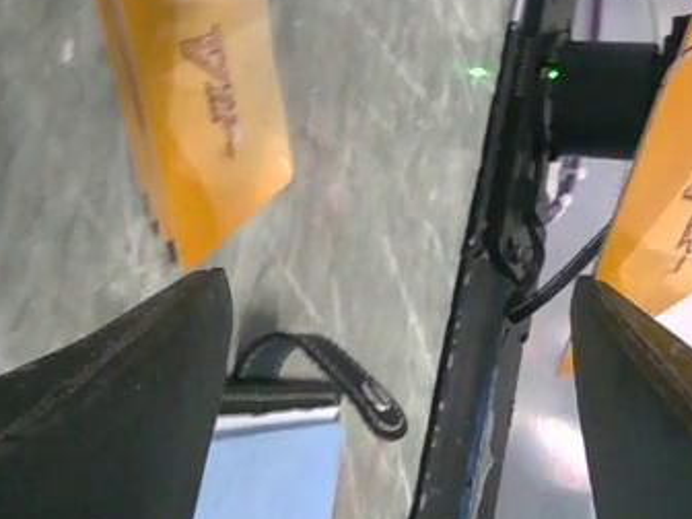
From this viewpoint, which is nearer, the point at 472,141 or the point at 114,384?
the point at 114,384

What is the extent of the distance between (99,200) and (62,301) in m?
0.022

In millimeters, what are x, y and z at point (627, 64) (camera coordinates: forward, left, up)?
(435, -144, 99)

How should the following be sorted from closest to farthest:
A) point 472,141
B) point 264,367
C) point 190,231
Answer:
point 190,231, point 264,367, point 472,141

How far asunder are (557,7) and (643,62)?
0.067 metres

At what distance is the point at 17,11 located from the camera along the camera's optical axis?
16.2 centimetres

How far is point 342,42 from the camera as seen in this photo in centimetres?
27.7

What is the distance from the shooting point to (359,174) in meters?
0.298

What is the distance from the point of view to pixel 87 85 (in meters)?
0.180

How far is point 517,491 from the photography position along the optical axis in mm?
540

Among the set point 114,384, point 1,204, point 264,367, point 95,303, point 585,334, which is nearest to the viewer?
point 114,384

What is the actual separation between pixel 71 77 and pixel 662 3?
2.342ft

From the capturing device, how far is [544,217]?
469mm

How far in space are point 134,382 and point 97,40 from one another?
100 millimetres

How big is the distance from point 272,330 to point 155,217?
6.5cm

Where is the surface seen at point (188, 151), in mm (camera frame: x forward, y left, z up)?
(208, 36, 25)

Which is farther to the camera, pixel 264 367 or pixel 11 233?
pixel 264 367

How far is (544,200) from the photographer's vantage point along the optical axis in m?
0.469

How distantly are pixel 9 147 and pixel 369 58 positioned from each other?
153 mm

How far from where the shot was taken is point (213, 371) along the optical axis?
13.9 centimetres

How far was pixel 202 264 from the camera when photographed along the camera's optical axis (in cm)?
22.2

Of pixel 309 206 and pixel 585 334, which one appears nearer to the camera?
pixel 585 334

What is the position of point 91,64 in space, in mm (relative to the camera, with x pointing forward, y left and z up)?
(181, 50, 39)
